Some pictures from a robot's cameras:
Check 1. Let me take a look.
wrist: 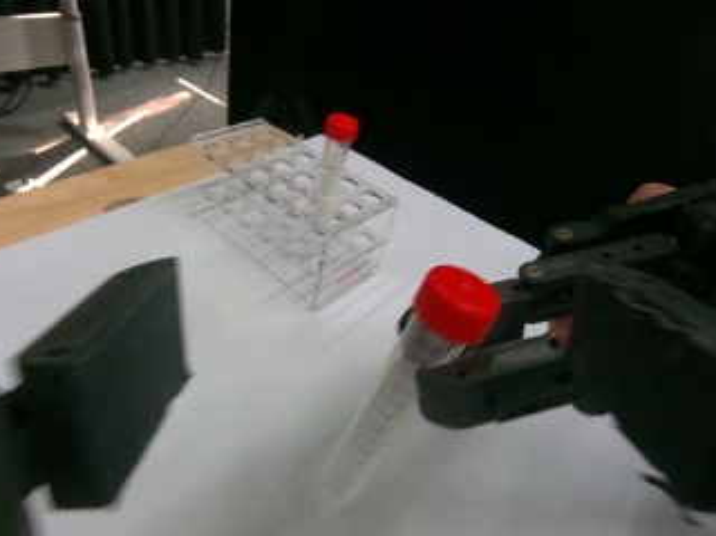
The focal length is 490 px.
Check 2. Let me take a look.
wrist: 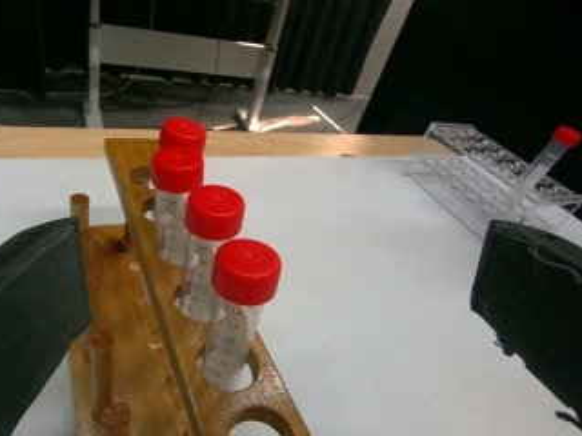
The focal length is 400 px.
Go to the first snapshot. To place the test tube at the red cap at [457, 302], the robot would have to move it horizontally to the right in the image.
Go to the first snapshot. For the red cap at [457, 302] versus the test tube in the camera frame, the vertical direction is down.
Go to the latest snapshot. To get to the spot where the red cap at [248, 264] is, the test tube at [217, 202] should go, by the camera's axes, 0.010 meters to the right, 0.019 meters down and 0.020 meters back.
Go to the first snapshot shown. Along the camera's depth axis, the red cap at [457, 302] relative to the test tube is closer.
